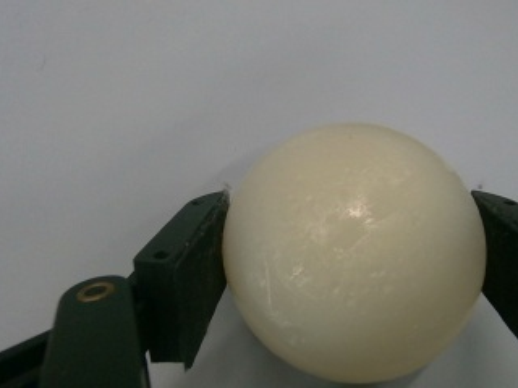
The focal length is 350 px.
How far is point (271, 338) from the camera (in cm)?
7.1
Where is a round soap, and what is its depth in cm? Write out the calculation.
Position in the image: (355, 243)
Opposite edges: (262, 160), (446, 344)
Apparent span = √((446 − 262)² + (344 − 160)²) = 260 px
Real span ≈ 5.8 cm
Depth = focal length × real span ÷ apparent span = 350 × 5.8 ÷ 260 = 7.8 cm
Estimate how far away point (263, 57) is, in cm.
15.2
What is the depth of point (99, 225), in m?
0.12
